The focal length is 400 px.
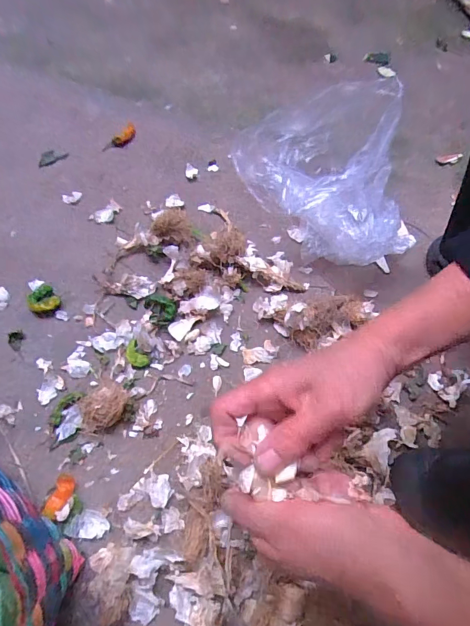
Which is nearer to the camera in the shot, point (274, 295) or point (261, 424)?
point (261, 424)

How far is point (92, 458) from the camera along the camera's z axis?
0.462 m

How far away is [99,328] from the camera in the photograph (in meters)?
0.529

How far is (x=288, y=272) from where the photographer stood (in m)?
0.550

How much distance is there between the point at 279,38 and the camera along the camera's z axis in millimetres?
885

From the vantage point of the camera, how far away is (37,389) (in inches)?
19.32

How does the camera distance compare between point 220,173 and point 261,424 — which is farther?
point 220,173

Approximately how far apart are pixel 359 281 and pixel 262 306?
0.151m

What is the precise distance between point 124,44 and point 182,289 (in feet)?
2.182

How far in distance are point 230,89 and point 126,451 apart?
0.735 meters

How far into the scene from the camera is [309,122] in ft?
2.050

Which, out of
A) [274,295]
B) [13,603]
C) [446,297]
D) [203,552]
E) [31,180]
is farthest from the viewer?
[31,180]

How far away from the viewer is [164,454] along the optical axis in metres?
0.466

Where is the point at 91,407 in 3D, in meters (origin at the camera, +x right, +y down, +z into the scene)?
(-0.160, 0.106, 0.450)

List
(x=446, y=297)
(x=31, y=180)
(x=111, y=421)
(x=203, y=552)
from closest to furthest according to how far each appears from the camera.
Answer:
(x=446, y=297), (x=203, y=552), (x=111, y=421), (x=31, y=180)

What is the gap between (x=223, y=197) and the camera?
63.4cm

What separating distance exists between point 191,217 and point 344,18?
0.734m

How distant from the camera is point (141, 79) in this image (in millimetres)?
811

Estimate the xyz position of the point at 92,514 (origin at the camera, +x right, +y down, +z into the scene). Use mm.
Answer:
(-155, 220, 436)

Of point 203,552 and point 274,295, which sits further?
point 274,295

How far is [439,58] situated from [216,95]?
48.5cm

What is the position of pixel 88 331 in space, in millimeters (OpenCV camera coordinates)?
(-193, 24, 528)

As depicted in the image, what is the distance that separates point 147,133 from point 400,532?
0.659m
